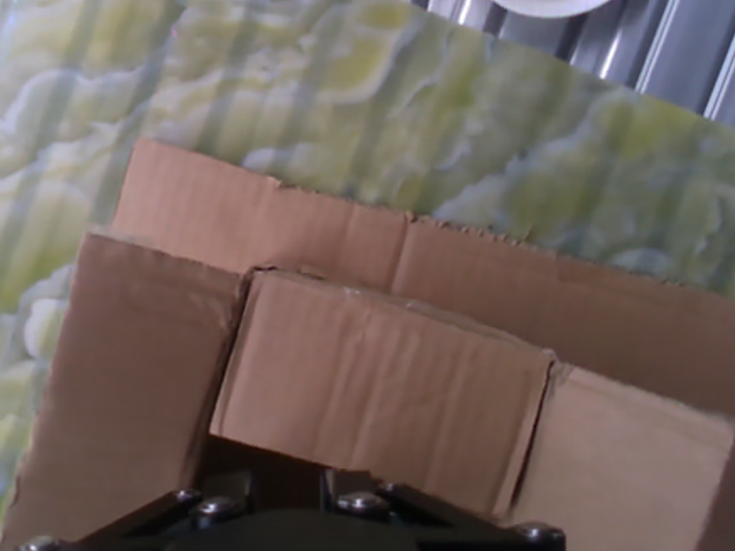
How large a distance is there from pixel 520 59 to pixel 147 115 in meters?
0.20

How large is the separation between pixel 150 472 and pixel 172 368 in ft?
0.10

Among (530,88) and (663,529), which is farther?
(530,88)

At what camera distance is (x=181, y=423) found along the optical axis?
215 mm

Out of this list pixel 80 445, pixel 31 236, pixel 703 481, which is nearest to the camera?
pixel 80 445

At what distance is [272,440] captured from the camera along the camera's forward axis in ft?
0.74

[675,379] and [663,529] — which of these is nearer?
[663,529]

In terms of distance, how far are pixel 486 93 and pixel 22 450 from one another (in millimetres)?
309

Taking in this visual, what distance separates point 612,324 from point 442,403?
0.21 meters

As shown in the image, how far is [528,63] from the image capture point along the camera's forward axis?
1.327 ft

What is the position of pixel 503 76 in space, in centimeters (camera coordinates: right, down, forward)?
(7.0, -10.3, 40.4)

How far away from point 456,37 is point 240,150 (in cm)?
12.6

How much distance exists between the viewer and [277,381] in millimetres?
226

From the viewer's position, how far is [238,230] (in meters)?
0.39

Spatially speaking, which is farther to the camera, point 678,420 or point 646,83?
point 646,83

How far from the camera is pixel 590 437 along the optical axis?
0.24 m

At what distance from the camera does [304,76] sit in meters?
0.40

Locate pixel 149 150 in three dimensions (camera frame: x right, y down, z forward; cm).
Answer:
(-11.1, -6.4, 38.1)

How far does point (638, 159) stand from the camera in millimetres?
412

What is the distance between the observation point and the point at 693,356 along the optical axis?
0.41 m

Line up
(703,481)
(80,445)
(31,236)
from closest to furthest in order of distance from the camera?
(80,445)
(703,481)
(31,236)

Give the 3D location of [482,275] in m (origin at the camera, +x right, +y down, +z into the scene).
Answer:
(0.060, 0.000, 0.402)

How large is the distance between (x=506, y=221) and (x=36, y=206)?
24.7cm
